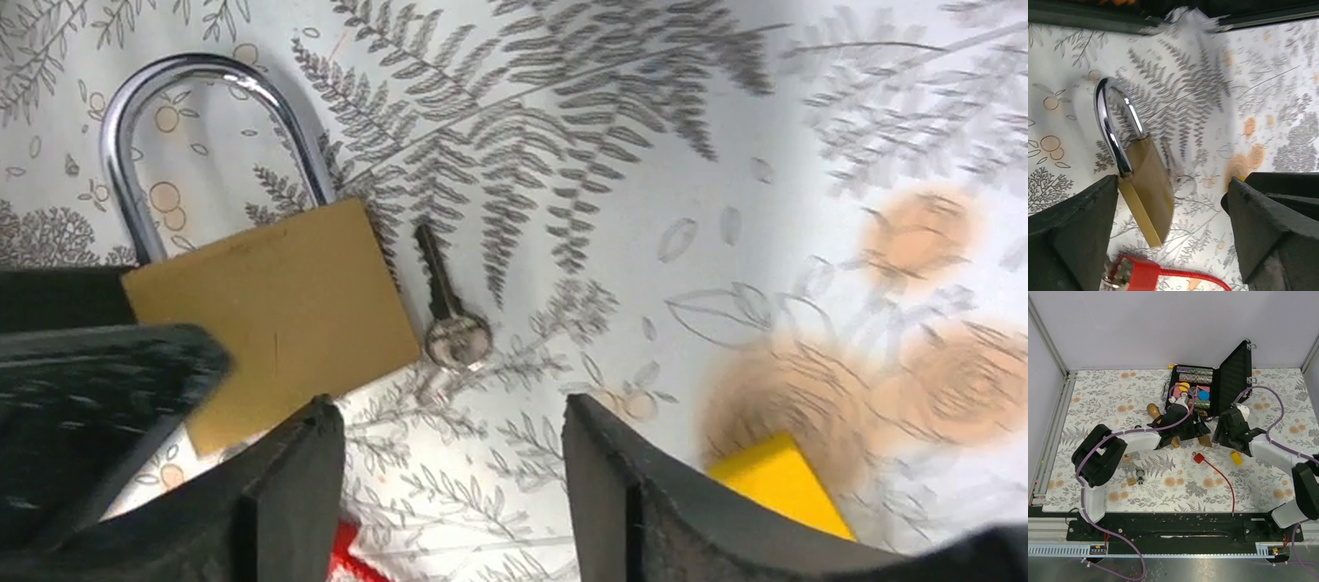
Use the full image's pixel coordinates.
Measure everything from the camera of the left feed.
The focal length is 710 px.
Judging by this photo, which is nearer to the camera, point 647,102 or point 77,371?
point 77,371

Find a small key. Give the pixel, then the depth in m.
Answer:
[446, 308], 0.203 m

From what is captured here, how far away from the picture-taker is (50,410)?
11.1cm

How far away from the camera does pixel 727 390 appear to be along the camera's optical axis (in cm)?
19.2

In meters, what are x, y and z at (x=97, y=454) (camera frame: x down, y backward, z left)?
(0.028, -0.116, 0.072)

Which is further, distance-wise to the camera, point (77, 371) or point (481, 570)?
point (481, 570)

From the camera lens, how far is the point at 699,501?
0.298ft

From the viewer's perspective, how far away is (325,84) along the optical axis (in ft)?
0.661

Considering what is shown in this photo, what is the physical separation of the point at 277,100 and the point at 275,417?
92 mm

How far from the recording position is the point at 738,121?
182mm

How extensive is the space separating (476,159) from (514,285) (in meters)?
0.036

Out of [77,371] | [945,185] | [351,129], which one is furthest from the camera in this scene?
[351,129]

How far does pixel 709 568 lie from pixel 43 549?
108 millimetres

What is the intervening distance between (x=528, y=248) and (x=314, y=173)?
6.7 cm

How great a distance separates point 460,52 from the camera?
0.193 metres

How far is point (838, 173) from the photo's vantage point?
0.179 metres

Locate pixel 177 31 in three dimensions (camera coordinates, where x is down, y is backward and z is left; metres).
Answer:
(-0.078, -0.208, 0.101)

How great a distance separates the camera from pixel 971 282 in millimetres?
177
